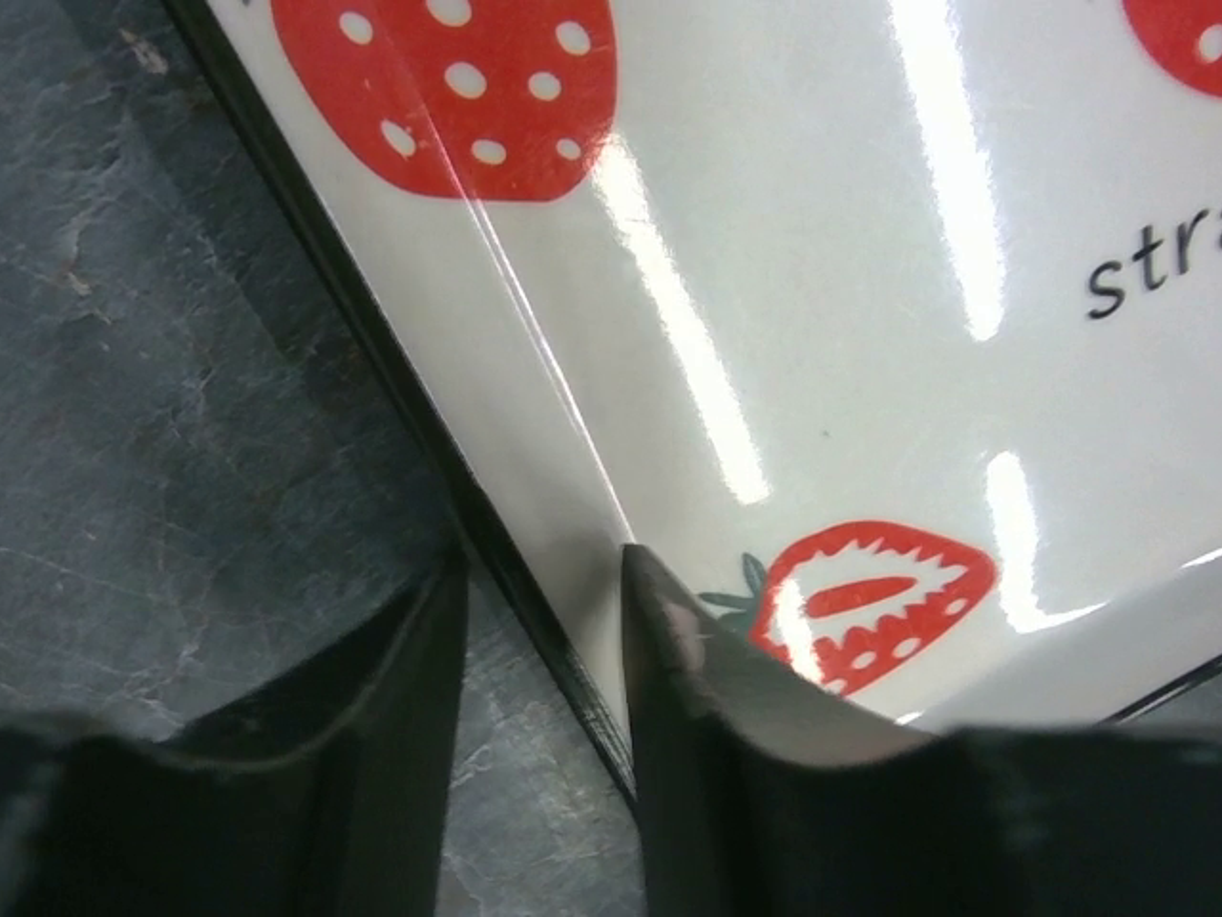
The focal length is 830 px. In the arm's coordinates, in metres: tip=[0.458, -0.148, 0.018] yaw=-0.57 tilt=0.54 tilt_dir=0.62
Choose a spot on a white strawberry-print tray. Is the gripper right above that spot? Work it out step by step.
White strawberry-print tray: pixel (846, 285)
Going straight down, the gripper lands at: (535, 559)
Offset right in the picture ≈ 0.055 m
Offset up in the picture ≈ 0.047 m
Picture right, in the arm's axes = (cos(yaw), sin(yaw)) = (cos(-0.57), sin(-0.57)) = (0.842, -0.540)
Picture up, in the arm's axes = (-sin(yaw), cos(yaw)) = (0.540, 0.842)
Move = offset right × picture right + offset up × picture up = 0.055 × (0.842, -0.540) + 0.047 × (0.540, 0.842) = (0.072, 0.010) m
Goal = tip + move = (0.458, -0.148) + (0.072, 0.010) = (0.530, -0.138) m
Distance to move = √(0.072² + 0.010²) = 0.073 m
Lined up (within 0.02 m)? 0.073 ≥ 0.02, so no
